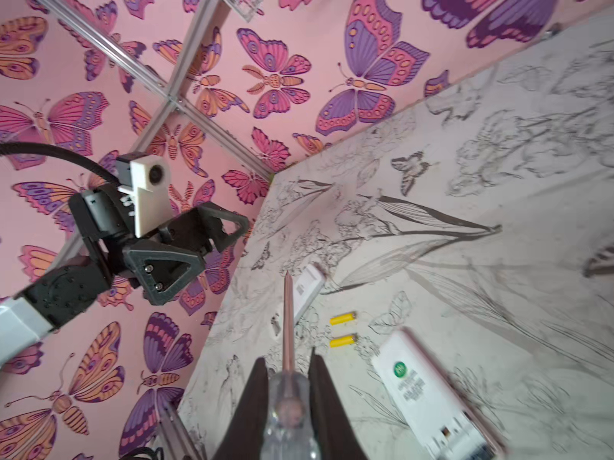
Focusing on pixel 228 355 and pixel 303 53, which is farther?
pixel 228 355

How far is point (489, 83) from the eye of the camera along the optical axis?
0.416m

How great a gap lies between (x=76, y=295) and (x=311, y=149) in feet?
2.123

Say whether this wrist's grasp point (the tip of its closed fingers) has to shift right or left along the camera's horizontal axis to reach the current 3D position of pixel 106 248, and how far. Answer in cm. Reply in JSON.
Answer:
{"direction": "left", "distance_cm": 25.9}

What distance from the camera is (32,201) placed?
54.7 cm

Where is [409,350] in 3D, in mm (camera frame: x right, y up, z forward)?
(113, -126, 303)

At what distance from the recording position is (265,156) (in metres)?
0.889

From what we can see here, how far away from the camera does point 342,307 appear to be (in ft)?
1.372

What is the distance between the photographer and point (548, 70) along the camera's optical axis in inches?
14.04

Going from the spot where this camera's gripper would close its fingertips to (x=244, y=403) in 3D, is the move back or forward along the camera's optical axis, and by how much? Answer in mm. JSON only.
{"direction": "back", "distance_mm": 28}

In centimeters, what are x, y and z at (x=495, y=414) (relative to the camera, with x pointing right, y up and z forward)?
(16.4, -15.1, 24.5)

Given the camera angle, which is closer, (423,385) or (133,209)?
(423,385)

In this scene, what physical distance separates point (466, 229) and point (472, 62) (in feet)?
1.024

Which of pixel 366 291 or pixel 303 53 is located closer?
pixel 366 291

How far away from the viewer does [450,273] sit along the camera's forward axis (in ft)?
1.072

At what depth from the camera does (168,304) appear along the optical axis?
710mm

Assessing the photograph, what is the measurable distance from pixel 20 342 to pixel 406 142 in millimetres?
611

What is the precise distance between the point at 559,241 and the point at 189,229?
0.390 metres

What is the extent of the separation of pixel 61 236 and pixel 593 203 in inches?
35.80

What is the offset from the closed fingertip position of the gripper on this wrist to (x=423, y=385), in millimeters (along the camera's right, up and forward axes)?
(125, -99, 180)

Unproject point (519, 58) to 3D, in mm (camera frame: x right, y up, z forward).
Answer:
(308, 235, 398)

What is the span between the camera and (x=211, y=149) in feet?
2.743

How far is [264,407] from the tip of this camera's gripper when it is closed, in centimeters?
2.9

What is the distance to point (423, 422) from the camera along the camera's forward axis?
262 mm

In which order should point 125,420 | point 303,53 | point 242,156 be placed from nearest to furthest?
1. point 303,53
2. point 125,420
3. point 242,156

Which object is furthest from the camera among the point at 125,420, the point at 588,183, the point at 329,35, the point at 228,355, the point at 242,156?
the point at 242,156

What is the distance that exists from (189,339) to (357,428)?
58.8 cm
